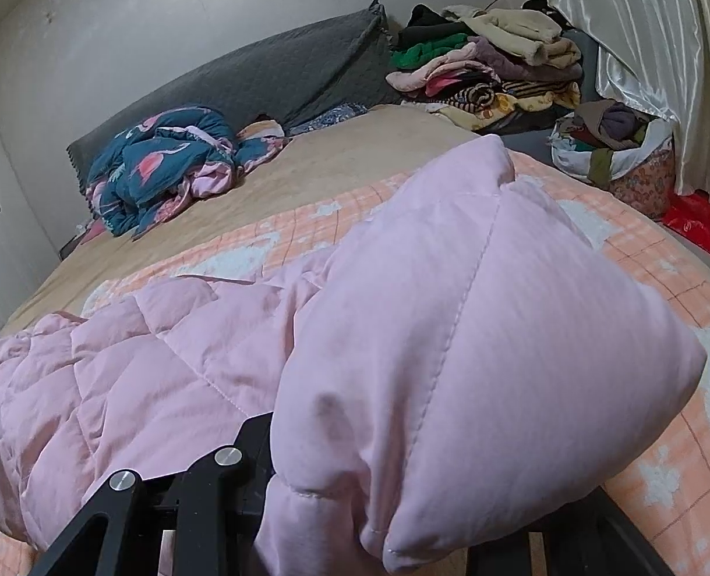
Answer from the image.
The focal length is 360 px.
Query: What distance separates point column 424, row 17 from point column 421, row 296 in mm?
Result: 2030
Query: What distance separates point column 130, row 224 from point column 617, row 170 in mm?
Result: 1947
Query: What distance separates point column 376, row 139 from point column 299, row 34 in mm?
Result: 1226
